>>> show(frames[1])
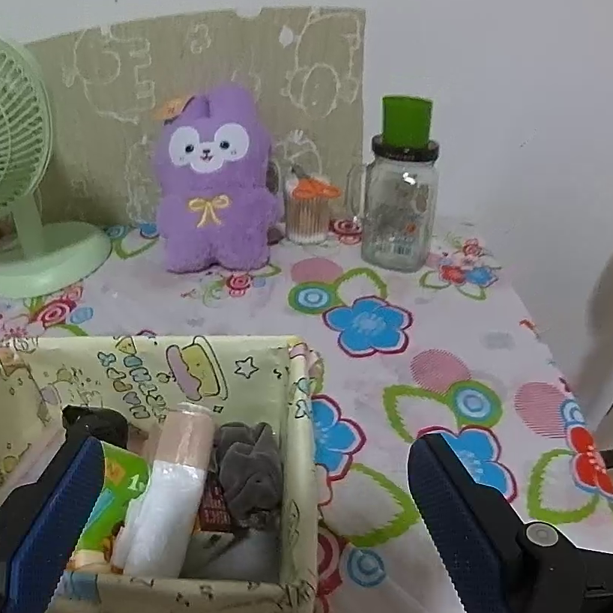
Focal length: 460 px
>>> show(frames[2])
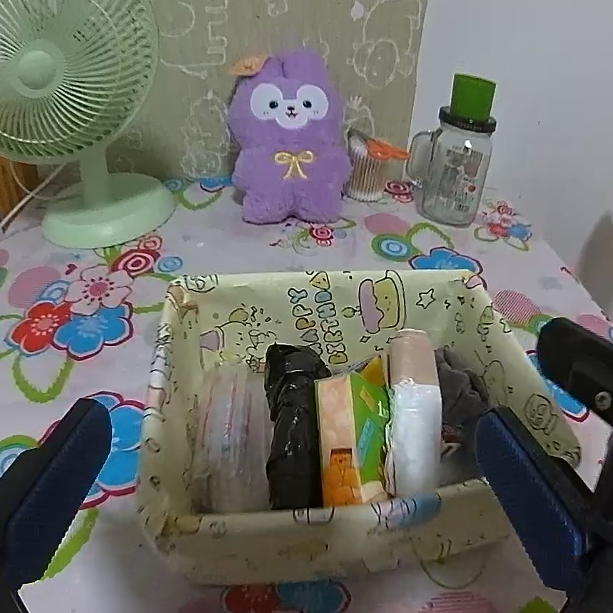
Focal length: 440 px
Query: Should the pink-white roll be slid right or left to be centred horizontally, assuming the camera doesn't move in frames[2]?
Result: left
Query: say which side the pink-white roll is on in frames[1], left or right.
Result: left
